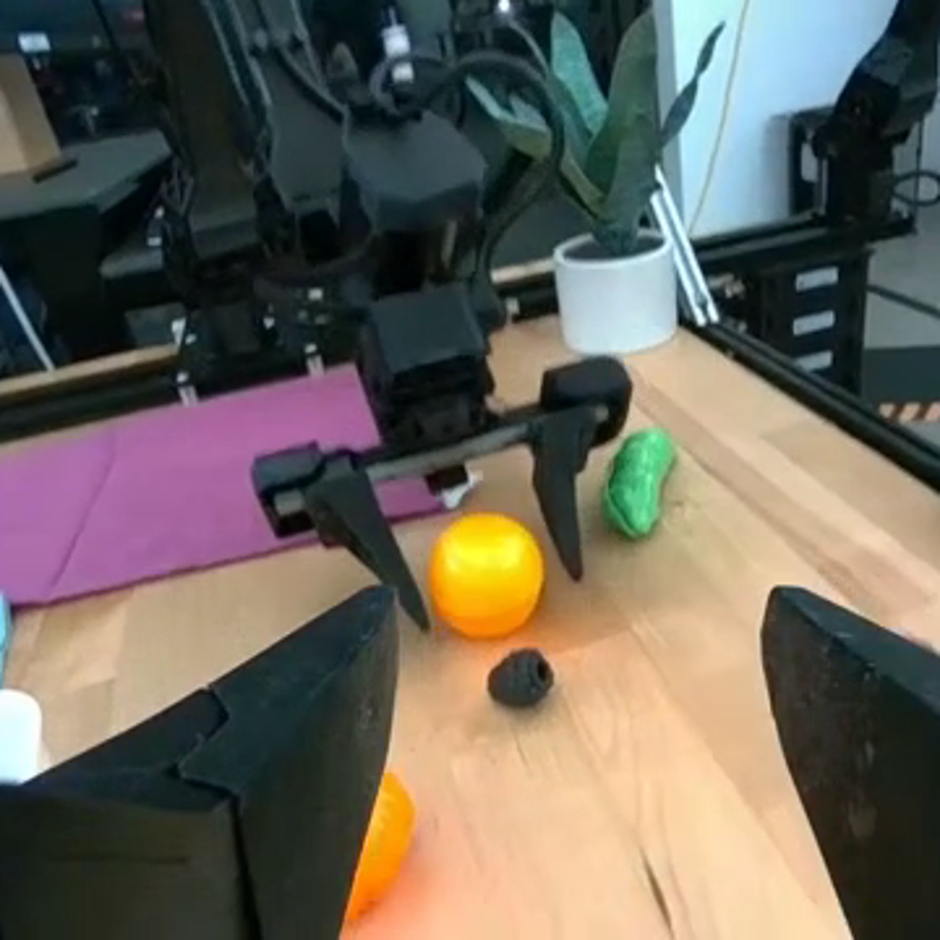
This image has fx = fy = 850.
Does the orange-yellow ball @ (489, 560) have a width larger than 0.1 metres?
No.
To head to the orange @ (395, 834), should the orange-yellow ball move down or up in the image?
Down.
